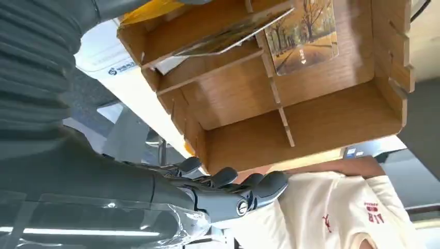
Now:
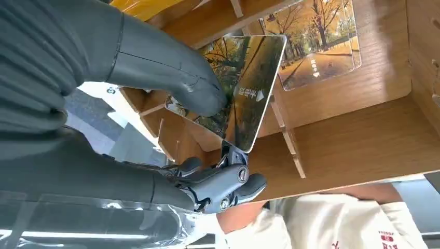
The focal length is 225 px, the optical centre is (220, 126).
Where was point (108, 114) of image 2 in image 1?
[97, 110]
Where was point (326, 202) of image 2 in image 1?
[315, 179]
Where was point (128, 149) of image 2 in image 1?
[121, 143]
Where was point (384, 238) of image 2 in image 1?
[369, 209]
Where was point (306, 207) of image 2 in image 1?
[298, 185]
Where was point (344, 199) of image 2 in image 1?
[332, 176]
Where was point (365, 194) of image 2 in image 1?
[351, 170]
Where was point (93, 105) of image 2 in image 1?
[82, 101]
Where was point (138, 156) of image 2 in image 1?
[132, 150]
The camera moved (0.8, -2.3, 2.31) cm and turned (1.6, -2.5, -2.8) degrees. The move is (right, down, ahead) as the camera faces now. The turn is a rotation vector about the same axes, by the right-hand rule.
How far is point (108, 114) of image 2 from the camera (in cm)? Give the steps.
Same point in image 1: (97, 110)
Lens distortion: small
Corrected for the turn = (97, 110) rotated by (-1.6, 2.5, 2.8) degrees = (110, 111)
Parallax in y = 111 - 114 = -3 px, too small to triangulate
Estimated depth ≈ 152.5 cm
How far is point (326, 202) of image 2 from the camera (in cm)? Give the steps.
Same point in image 1: (315, 179)
Lens distortion: small
Corrected for the turn = (315, 179) rotated by (-1.6, 2.5, 2.8) degrees = (325, 192)
Parallax in y = 192 - 202 = -10 px
Pixels from centre = 192 - 126 = 66 px
Depth = (focal length × move down - pixels from centre × move ahead) / parallax = (225 × (-2.3) - 66 × 2.31) / (-10) = (-517.5 - 152.46) / (-10) = -669.96 / (-10) = 67.0 cm
